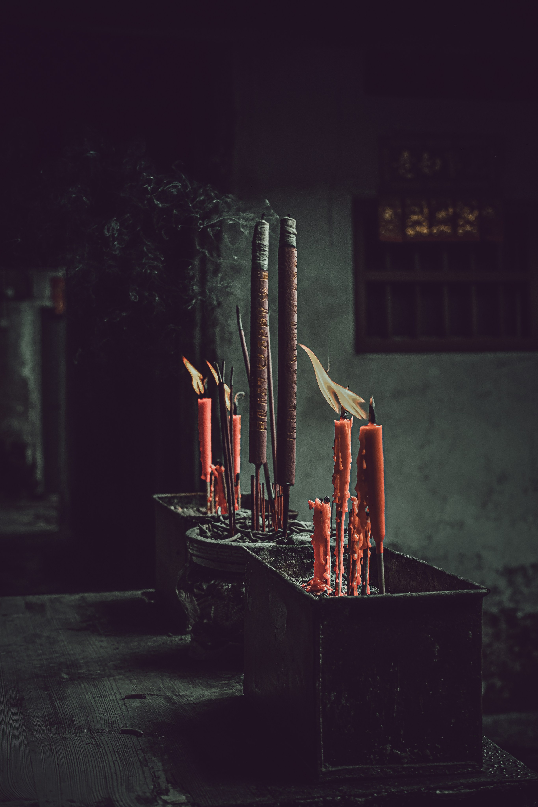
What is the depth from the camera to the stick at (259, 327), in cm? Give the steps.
Edge pixels: (259, 220), (258, 463)
Real size across the view: about 33.2 cm
Size in the image = sqrt((259 - 258)^2 + (463 - 220)^2) = 243 px
Focal length: about 1190 px
Distance from the camera = focal length * real size / size in the image = 1190 * 33.2 / 243 = 162.6 cm
